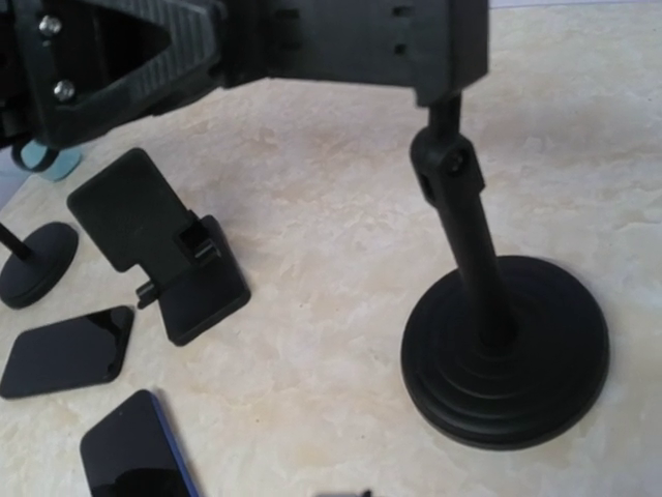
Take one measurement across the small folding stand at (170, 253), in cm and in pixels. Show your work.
Physical size: about 13.5 cm
Edges: (109, 167), (219, 322)
Apparent size = sqrt((219 - 109)^2 + (322 - 167)^2) = 190 px
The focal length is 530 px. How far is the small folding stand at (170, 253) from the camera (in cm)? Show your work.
Depth = focal length * physical size / apparent size = 530 * 13.5 / 190 = 37.7 cm
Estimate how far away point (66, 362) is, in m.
0.41
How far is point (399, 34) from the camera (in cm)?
11.1
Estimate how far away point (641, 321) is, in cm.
25.4
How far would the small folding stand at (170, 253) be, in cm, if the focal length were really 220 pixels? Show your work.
Depth = focal length * physical size / apparent size = 220 * 13.5 / 190 = 15.6 cm
